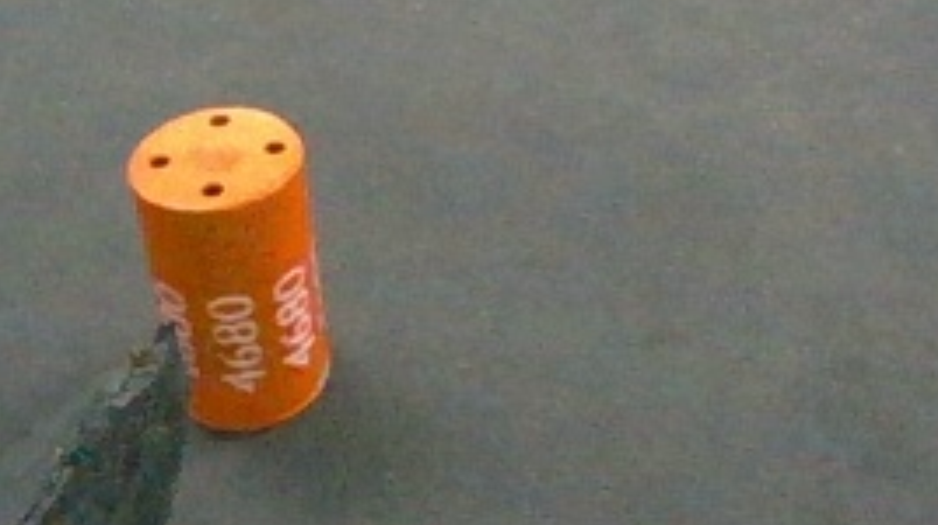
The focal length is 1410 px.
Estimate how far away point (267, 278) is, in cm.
36.6
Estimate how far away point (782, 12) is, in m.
0.616
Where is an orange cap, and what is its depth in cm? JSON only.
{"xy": [218, 180], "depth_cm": 35.7}
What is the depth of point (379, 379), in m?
0.410
